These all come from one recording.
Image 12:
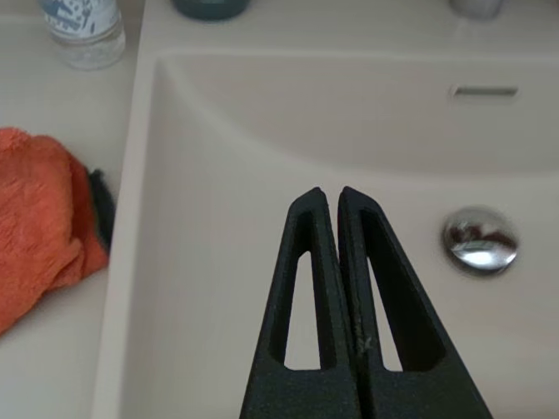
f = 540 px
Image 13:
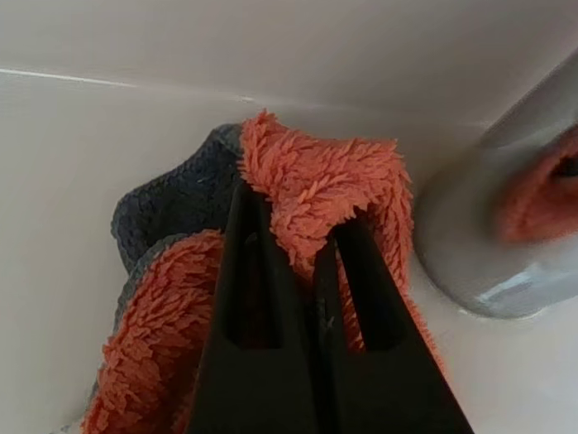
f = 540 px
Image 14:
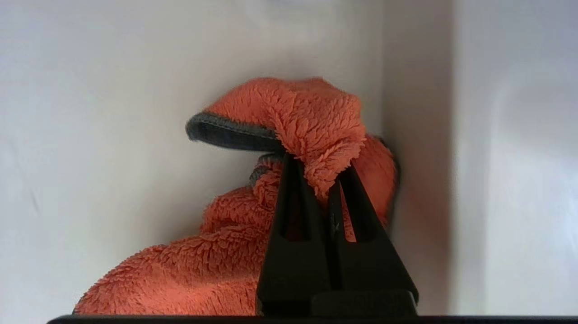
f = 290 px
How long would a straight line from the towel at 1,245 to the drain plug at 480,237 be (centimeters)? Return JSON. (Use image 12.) {"estimate_cm": 39.4}
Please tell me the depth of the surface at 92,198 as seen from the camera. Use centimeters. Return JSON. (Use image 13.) {"estimate_cm": 16.3}
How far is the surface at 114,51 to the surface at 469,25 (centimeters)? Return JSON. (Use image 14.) {"estimate_cm": 16.9}
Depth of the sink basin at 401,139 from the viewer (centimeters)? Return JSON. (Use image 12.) {"estimate_cm": 51.3}
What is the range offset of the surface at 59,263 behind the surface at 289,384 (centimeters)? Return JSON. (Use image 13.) {"estimate_cm": 7.6}
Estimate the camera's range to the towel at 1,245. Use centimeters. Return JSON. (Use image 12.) {"estimate_cm": 33.8}
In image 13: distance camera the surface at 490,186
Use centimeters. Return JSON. {"estimate_cm": 14.0}
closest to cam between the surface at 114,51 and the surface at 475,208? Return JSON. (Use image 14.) {"estimate": "surface at 475,208"}
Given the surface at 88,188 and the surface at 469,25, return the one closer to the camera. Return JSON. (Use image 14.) {"estimate": "surface at 469,25"}
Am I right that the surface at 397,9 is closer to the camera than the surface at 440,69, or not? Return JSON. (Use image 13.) {"estimate": true}
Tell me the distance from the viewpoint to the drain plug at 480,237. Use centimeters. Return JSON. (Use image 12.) {"estimate_cm": 49.8}
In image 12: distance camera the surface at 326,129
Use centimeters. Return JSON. {"estimate_cm": 50.2}
